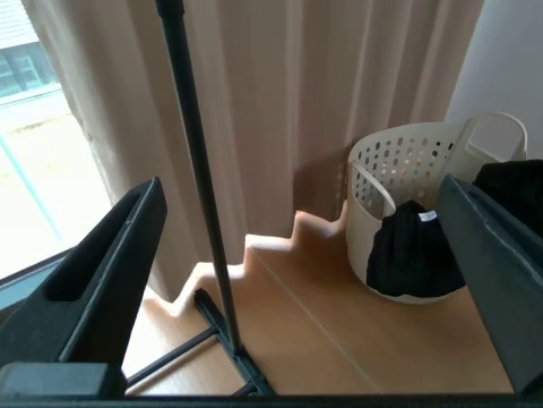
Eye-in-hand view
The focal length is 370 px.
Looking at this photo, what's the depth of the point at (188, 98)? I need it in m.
Approximately 0.422m.
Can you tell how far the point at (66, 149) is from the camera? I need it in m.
Approximately 1.049m.
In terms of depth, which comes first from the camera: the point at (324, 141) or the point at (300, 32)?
The point at (300, 32).
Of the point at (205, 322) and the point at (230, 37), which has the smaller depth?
The point at (230, 37).
